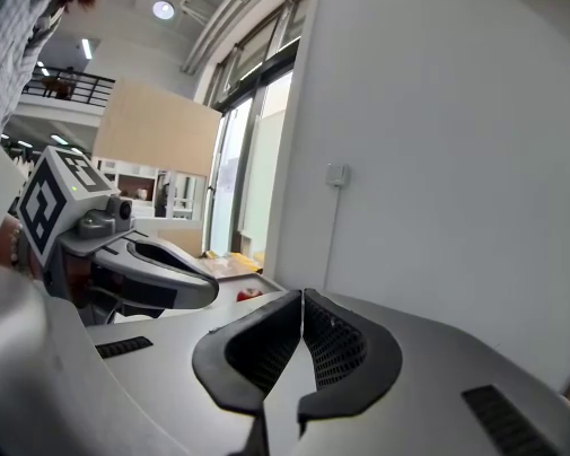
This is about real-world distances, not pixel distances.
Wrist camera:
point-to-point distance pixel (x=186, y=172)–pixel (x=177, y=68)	411.1cm
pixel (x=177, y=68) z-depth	279.8cm
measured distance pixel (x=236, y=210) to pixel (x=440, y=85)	182.5cm
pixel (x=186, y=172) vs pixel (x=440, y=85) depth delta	106.2cm
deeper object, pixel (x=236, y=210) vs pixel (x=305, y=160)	pixel (x=236, y=210)
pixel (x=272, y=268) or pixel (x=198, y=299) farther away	pixel (x=272, y=268)
